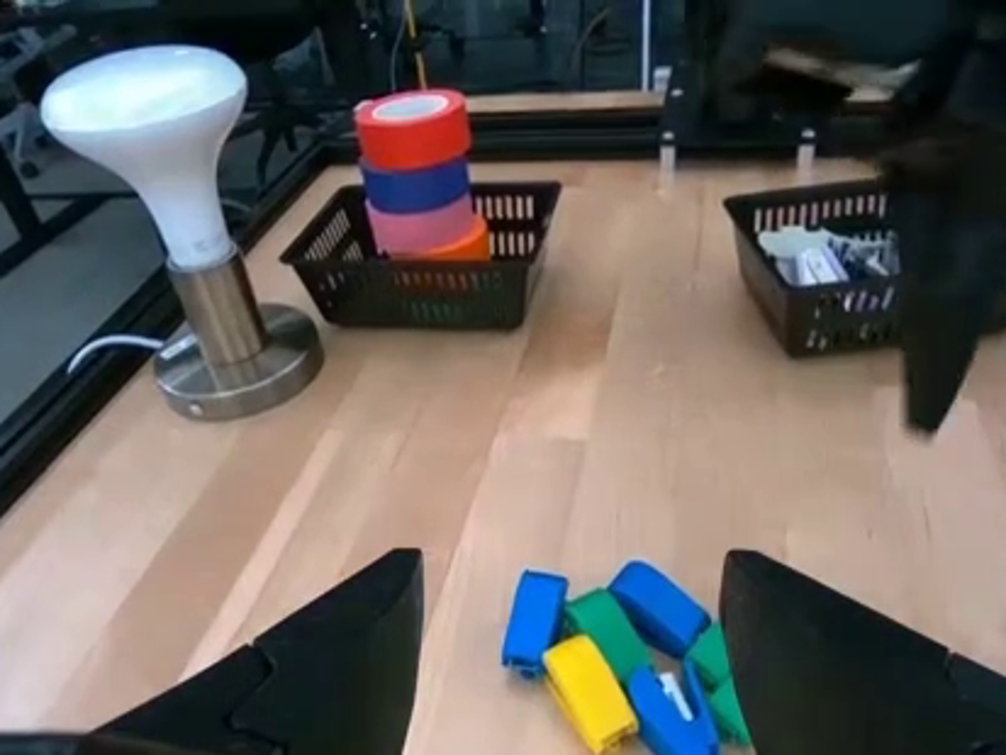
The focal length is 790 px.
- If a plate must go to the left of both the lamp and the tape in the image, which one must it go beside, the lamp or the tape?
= the lamp
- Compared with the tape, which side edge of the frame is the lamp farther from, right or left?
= right
